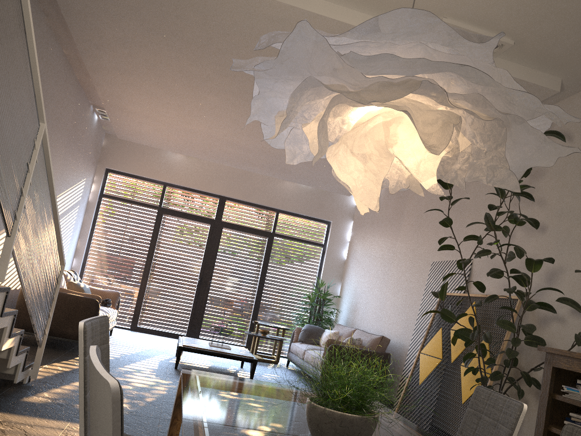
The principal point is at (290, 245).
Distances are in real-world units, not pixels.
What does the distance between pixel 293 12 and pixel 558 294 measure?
3.29 m

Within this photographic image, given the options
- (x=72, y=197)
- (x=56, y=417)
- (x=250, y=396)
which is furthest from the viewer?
(x=72, y=197)

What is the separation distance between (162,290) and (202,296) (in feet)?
2.51

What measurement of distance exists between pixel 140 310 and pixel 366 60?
29.5 feet

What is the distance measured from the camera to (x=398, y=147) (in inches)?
61.2

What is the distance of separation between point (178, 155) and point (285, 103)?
8343 millimetres

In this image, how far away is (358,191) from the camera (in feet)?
5.24

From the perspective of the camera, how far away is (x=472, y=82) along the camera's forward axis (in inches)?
52.1

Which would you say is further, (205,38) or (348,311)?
(348,311)

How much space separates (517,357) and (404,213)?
365 centimetres

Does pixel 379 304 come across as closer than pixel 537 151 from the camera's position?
No

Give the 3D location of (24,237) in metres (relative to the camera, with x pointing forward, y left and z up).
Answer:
(3.21, 1.70, 0.06)

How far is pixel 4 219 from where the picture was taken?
283 cm

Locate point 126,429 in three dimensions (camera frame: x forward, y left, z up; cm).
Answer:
(359, 117, -131)

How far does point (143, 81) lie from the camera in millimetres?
6222

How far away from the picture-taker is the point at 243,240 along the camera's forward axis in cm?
1012

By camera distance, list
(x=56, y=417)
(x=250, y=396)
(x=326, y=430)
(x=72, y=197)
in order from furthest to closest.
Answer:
(x=72, y=197), (x=56, y=417), (x=250, y=396), (x=326, y=430)

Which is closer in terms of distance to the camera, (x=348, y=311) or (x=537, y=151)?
(x=537, y=151)

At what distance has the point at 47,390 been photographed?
13.7 feet

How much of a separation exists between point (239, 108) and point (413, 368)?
391 centimetres

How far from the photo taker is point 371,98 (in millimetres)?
1261

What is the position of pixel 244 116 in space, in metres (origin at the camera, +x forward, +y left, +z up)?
(6.74, 0.61, 1.73)

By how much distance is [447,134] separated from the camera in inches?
55.1
